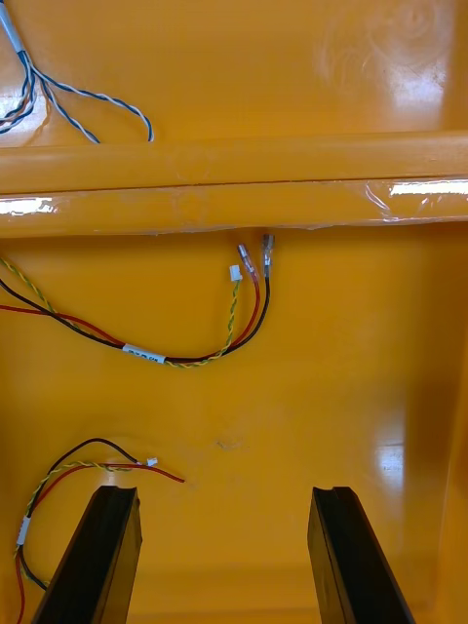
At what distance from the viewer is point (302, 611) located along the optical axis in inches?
10.68

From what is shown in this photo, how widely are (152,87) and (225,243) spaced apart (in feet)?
0.271

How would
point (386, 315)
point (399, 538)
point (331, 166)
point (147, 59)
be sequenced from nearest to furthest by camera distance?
point (331, 166) → point (147, 59) → point (386, 315) → point (399, 538)

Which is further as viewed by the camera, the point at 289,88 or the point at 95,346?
the point at 95,346

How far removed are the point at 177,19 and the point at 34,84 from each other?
74mm

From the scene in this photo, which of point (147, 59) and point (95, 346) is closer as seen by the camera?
point (147, 59)

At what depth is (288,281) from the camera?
210 millimetres

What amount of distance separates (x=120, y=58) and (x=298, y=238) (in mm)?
122

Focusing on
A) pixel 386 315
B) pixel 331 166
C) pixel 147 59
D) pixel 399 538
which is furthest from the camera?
pixel 399 538

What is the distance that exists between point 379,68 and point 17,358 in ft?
0.799

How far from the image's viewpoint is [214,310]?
0.701 ft

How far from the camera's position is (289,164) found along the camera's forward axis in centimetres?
13.4

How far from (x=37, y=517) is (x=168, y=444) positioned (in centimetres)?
10.3

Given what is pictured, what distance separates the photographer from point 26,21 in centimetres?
17.5

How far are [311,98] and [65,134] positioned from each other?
0.122m

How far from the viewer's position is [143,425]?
0.231 m

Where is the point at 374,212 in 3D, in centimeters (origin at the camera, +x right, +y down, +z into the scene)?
(5.4, -3.6, 13.8)

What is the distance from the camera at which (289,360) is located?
22.2 cm

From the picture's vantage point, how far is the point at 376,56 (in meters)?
0.182

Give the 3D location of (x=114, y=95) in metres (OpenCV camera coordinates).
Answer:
(-0.054, -0.105, 0.184)

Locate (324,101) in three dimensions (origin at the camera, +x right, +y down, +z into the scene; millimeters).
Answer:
(48, -103, 187)

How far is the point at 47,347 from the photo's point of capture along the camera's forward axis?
217 millimetres

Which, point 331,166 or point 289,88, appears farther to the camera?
point 289,88
